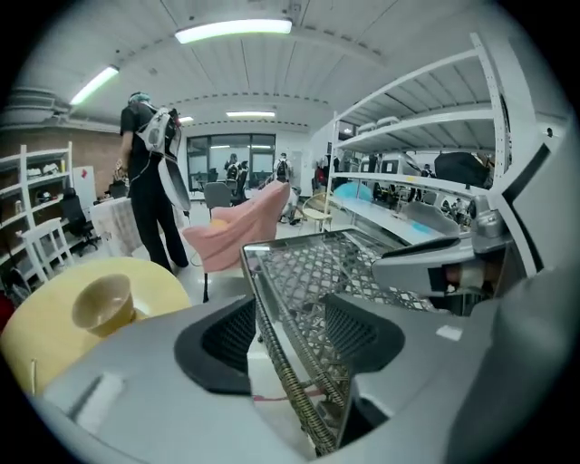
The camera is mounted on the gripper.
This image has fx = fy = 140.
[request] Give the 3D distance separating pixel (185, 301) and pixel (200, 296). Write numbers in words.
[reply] Forty-two inches
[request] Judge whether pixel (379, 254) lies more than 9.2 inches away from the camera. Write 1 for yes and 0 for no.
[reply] 1
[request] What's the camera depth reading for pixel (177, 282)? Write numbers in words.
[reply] Eight inches
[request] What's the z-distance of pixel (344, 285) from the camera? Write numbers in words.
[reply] Fourteen inches
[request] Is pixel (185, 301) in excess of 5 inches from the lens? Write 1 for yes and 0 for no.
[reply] 1
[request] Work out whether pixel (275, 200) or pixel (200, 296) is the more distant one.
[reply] Pixel (200, 296)
